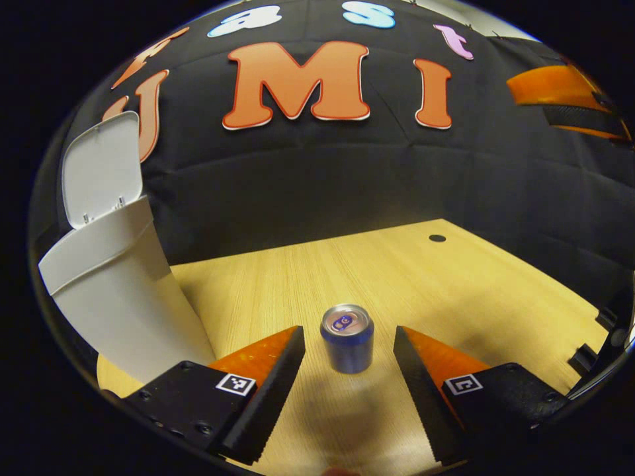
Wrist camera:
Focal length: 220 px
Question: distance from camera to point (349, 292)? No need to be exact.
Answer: 0.46 meters

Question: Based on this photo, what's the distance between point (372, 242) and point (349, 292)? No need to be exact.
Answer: 0.26 meters

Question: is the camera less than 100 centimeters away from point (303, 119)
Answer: yes

